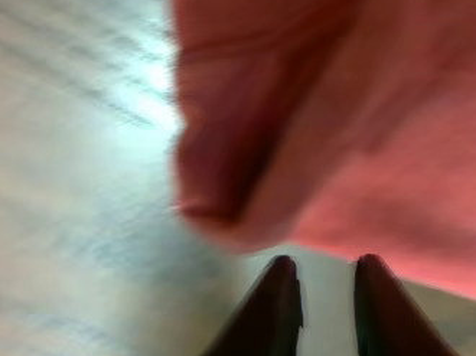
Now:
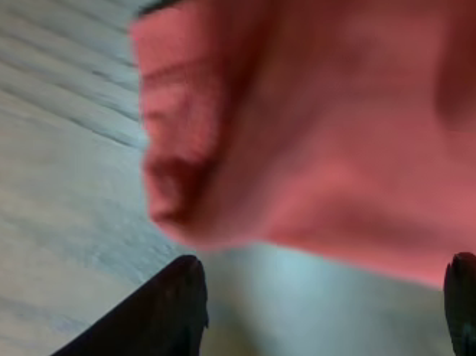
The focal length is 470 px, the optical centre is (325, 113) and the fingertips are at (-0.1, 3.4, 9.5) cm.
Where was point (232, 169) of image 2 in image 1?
[282, 163]
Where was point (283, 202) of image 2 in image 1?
[321, 200]
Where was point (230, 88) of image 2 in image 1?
[282, 70]
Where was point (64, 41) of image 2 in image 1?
out of view
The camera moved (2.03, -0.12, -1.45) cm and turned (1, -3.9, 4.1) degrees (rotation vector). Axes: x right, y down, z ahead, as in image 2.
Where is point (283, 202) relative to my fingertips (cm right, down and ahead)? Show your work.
Match in image 1: (321, 200)
Lens distortion: small
With the camera's turn undone = (321, 200) rotated by (-1, 3.9, -4.1) degrees = (360, 208)
Parallax in x = 360 - 283 = 77 px
Pixels from centre = 360 - 325 = 35 px
Depth = (focal length * move right - pixels from centre * move ahead) / parallax = (470 * 2.03 - 35 * (-1.45)) / 77 = (954.1 - (-50.75)) / 77 = 1004.85 / 77 = 13.1 cm
Right of the camera = (x - centre x) * depth / focal length = (283 - 325) * 13.1 / 470 = -1.2 cm
Down from the camera = (y - centre y) * depth / focal length = (202 - 113) * 13.1 / 470 = 2.5 cm
Offset = (right, down, depth) - fingertips = (-1.2, 2.5, 13.1) - (-0.1, 3.4, 9.5) = (-1.1, -0.9, 3.6) cm
Would closing now pinch that exact spot? no
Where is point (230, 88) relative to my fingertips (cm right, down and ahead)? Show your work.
Match in image 1: (282, 70)
Lens distortion: small
With the camera's turn undone = (282, 70) rotated by (-1, 3.9, -4.1) degrees = (311, 80)
Parallax in x = 311 - 230 = 81 px
Pixels from centre = 311 - 325 = -14 px
Depth = (focal length * move right - pixels from centre * move ahead) / parallax = (470 * 2.03 - (-14) * (-1.45)) / 81 = (954.1 - 20.3) / 81 = 933.8 / 81 = 11.5 cm
Right of the camera = (x - centre x) * depth / focal length = (230 - 325) * 11.5 / 470 = -2.3 cm
Down from the camera = (y - centre y) * depth / focal length = (88 - 113) * 11.5 / 470 = -0.6 cm
Offset = (right, down, depth) - fingertips = (-2.3, -0.6, 11.5) - (-0.1, 3.4, 9.5) = (-2.2, -4.0, 2.0) cm
Would closing now pinch that exact spot? no
